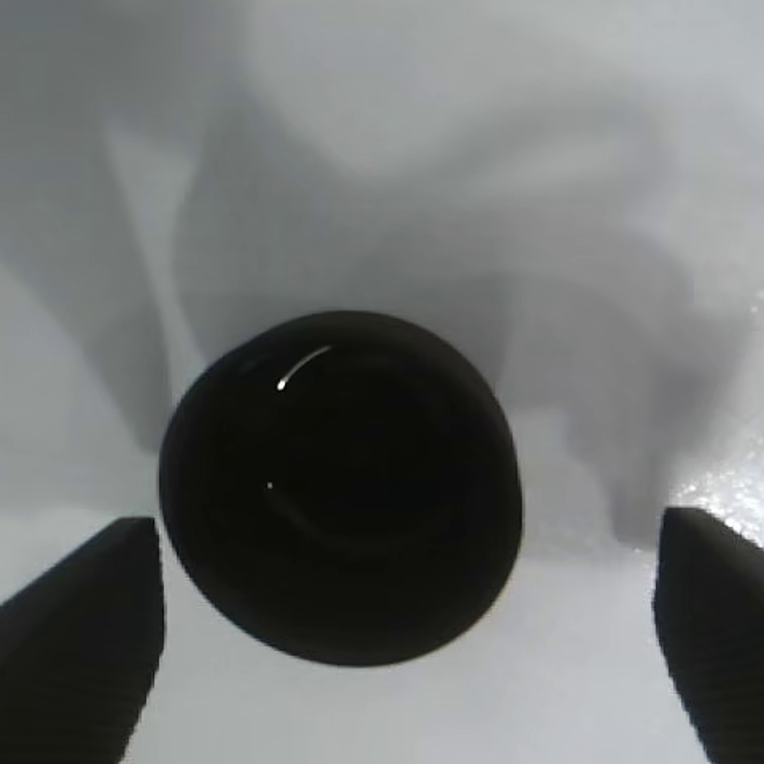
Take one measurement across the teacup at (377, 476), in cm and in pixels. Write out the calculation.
True span ≈ 6.2 cm
Endpoints: (187, 572), (503, 414)
Apparent span = √((503 - 187)² + (572 - 414)²) = 353 px
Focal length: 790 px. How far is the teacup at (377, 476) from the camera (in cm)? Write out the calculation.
Distance from the camera = focal length × true span / apparent span = 790 × 6.2 / 353 = 13.9 cm
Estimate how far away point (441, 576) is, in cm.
14.2
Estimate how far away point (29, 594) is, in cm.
9.3
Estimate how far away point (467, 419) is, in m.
0.137
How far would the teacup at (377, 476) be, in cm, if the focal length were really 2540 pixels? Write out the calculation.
Distance from the camera = focal length × true span / apparent span = 2540 × 6.2 / 353 = 44.6 cm
